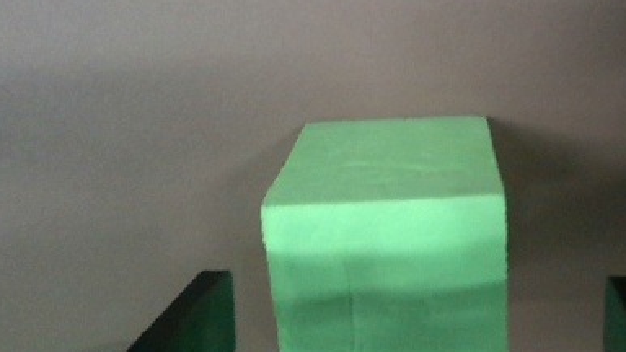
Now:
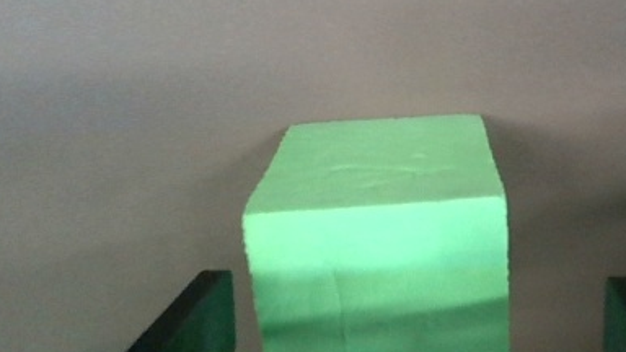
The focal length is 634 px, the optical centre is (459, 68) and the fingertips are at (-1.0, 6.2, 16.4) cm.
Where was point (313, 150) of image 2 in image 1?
[327, 148]
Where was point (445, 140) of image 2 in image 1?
[451, 141]
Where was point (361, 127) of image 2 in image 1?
[372, 127]
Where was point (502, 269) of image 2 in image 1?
[501, 264]
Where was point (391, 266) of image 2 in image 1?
[396, 259]
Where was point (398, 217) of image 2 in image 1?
[404, 213]
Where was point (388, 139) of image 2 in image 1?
[397, 138]
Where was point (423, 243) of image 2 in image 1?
[426, 238]
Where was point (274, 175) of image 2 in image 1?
[290, 170]
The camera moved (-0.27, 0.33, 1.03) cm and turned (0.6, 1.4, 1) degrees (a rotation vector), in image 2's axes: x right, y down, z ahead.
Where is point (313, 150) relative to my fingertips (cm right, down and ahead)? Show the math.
In image 1: (327, 148)
Lens distortion: small
With the camera's turn undone = (327, 148) rotated by (-0.6, -1.4, -1) degrees = (312, 158)
Disparity in y = 158 − 150 = 8 px, too small to triangulate
Estimated depth ≈ 17.5 cm
Right of the camera = (x − centre x) × depth / focal length = (313 − 459) × 17.5 / 634 = -4.0 cm
Down from the camera = (y − centre y) × depth / focal length = (150 − 68) × 17.5 / 634 = 2.3 cm
From the fingertips = (right, down, depth) − fingertips = (-4.0, 2.3, 17.5) − (-1.0, 6.2, 16.4) = (-3.0, -3.9, 1.1) cm
Between the fingers? no
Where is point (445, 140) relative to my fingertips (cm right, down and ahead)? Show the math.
In image 1: (451, 141)
Lens distortion: small
With the camera's turn undone = (451, 141) rotated by (-0.6, -1.4, -1) degrees = (437, 148)
Disparity in x = 437 − 445 = -8 px, too small to triangulate
Estimated depth ≈ 18.0 cm
Right of the camera = (x − centre x) × depth / focal length = (445 − 459) × 18.0 / 634 = -0.4 cm
Down from the camera = (y − centre y) × depth / focal length = (140 − 68) × 18.0 / 634 = 2.0 cm
From the fingertips = (right, down, depth) − fingertips = (-0.4, 2.0, 18.0) − (-1.0, 6.2, 16.4) = (0.6, -4.2, 1.6) cm
Between the fingers? no
